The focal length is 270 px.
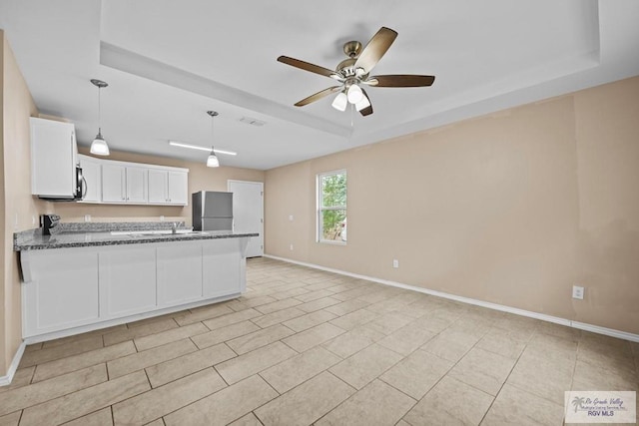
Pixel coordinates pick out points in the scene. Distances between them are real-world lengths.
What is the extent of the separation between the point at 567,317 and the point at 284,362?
2.94 meters

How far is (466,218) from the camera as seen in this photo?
3.57 meters

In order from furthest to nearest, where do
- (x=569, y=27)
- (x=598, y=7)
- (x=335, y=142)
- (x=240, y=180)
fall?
1. (x=240, y=180)
2. (x=335, y=142)
3. (x=569, y=27)
4. (x=598, y=7)

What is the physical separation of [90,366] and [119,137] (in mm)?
3577

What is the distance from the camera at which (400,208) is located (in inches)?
170

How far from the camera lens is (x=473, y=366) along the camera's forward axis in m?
2.10

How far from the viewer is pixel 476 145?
348cm

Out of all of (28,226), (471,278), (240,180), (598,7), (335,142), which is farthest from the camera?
(240,180)

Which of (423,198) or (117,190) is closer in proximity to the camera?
(423,198)

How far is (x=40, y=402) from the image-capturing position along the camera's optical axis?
167 cm

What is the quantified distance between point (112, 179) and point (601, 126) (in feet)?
22.6

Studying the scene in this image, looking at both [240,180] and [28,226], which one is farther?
[240,180]

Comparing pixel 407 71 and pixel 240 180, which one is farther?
pixel 240 180

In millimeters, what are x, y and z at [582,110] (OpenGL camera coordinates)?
(2660, 1040, -2744)

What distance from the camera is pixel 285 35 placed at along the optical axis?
210 centimetres

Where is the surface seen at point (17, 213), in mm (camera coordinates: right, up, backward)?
(-2437, 0, -2189)

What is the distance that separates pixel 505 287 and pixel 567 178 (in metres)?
1.37

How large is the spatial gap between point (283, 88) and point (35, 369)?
318cm

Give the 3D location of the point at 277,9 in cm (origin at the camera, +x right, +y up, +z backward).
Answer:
(-29, 138, -184)

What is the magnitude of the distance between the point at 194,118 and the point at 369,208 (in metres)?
3.02

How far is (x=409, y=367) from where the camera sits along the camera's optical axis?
6.83 ft

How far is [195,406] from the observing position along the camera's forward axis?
164 centimetres

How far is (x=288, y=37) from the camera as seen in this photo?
212 cm
